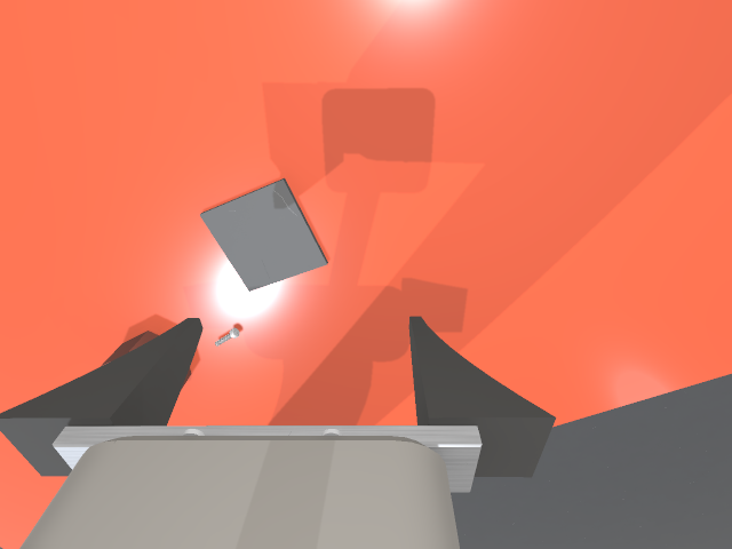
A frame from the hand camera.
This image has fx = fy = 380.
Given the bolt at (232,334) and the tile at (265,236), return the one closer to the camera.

The tile

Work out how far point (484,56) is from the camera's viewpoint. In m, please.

0.146 meters

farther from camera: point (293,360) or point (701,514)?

Point (701,514)

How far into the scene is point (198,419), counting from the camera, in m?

0.263 meters

